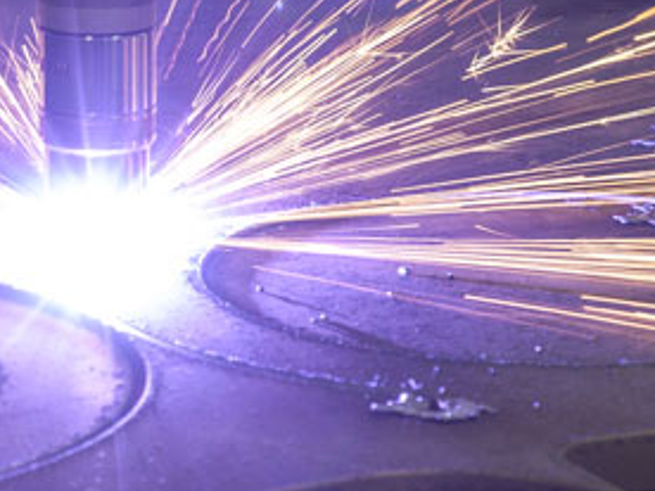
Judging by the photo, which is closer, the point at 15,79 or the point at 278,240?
the point at 278,240

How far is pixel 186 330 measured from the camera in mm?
3380

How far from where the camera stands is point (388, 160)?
13.9 ft

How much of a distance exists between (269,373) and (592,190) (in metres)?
1.00

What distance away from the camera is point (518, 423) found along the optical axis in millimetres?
3072

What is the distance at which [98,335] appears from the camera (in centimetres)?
335

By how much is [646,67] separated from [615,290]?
1.32 meters

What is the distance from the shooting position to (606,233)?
3.84 m

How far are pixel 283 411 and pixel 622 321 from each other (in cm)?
59

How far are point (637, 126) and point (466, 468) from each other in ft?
5.36

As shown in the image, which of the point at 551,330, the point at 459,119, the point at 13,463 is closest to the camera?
the point at 13,463

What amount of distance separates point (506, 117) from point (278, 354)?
1304mm

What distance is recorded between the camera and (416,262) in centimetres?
370

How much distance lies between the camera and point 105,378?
320cm

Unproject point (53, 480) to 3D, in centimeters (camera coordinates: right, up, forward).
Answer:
(-30, -25, 285)

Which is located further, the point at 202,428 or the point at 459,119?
the point at 459,119

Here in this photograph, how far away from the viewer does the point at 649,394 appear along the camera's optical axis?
3166mm

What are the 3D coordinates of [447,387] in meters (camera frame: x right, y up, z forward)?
(0.14, -0.17, 3.20)

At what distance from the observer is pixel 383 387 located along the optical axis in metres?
3.18

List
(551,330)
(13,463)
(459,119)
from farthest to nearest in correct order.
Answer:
1. (459,119)
2. (551,330)
3. (13,463)

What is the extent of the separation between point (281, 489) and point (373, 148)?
154cm

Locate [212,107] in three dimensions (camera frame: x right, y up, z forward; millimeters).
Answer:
(-194, 232, 4456)

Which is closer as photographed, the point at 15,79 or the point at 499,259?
the point at 499,259
